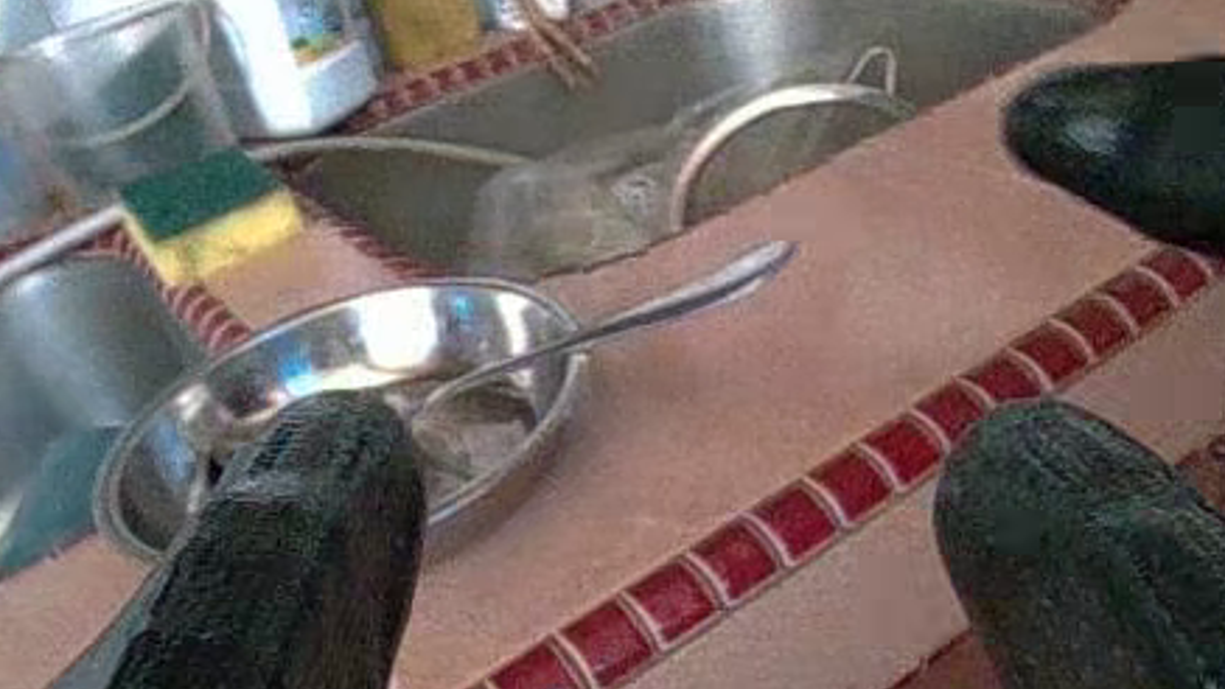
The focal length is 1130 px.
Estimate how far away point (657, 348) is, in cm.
36.8
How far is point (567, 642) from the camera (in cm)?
26.7
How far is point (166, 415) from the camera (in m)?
0.34
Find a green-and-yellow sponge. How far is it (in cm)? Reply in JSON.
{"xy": [203, 214], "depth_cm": 51.8}
